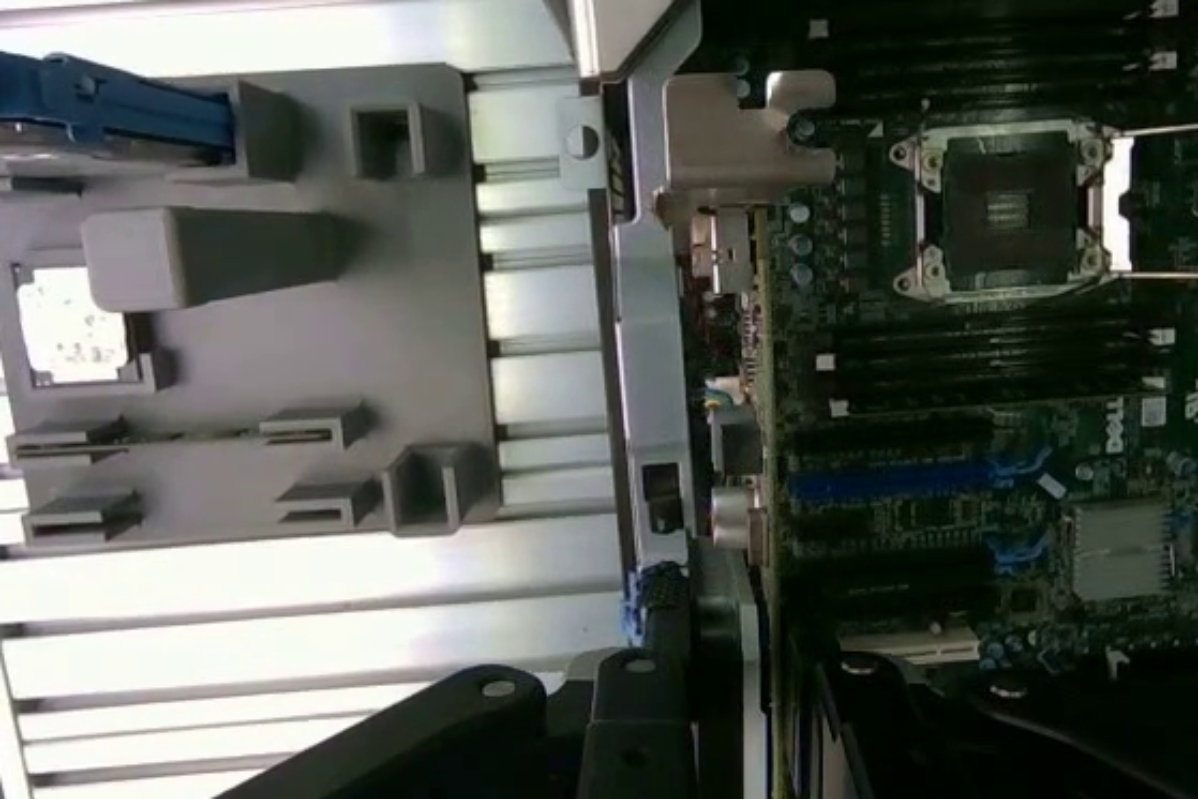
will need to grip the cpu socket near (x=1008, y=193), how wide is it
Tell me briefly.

Width-wise, the cpu socket near (x=1008, y=193) comes in at 8.2 centimeters.

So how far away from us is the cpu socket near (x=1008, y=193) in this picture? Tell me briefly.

The cpu socket near (x=1008, y=193) is at a depth of 36.2 centimeters.

